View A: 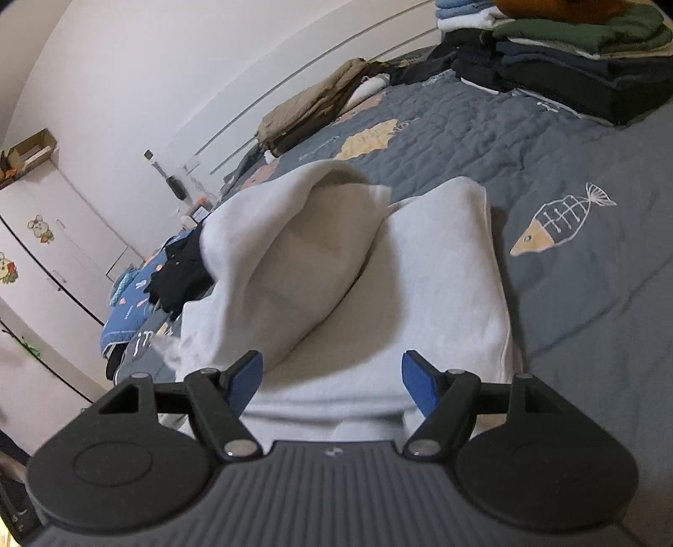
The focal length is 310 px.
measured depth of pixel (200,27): 1.2 metres.
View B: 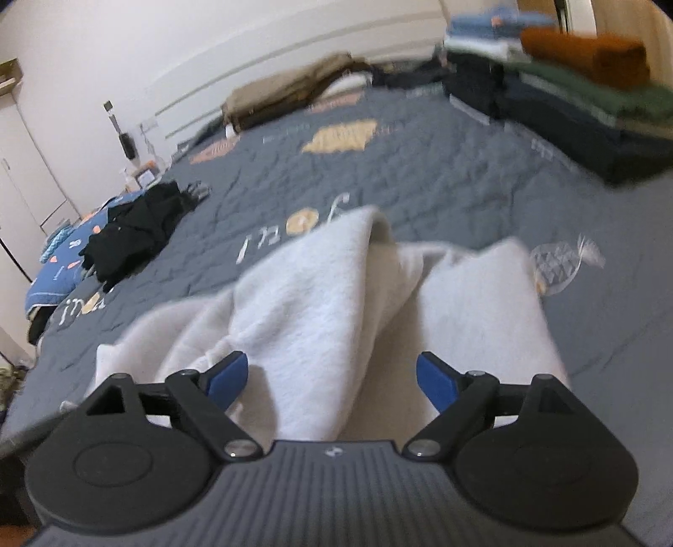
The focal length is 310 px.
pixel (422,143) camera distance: 0.6 metres.
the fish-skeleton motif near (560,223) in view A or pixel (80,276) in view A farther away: Pixel (80,276) in view A.
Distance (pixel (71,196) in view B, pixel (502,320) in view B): 2.8 metres.
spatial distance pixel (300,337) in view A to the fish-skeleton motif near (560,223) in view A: 0.3 metres.
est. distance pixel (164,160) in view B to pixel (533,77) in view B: 2.0 metres.
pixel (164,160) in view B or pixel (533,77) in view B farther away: Pixel (164,160) in view B.
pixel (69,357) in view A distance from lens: 1.5 metres.
